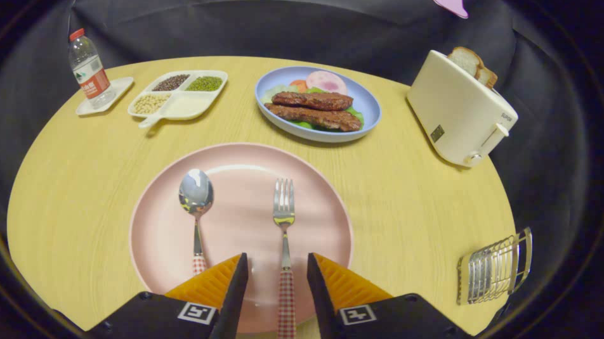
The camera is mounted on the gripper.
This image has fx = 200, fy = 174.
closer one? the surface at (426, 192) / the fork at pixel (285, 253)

fork at pixel (285, 253)

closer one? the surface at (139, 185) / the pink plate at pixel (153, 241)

pink plate at pixel (153, 241)

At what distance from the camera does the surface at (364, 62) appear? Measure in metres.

0.540

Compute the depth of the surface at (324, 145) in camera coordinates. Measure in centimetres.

27.4

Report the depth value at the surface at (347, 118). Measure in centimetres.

26.6

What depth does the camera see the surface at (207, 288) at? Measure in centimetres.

8.4

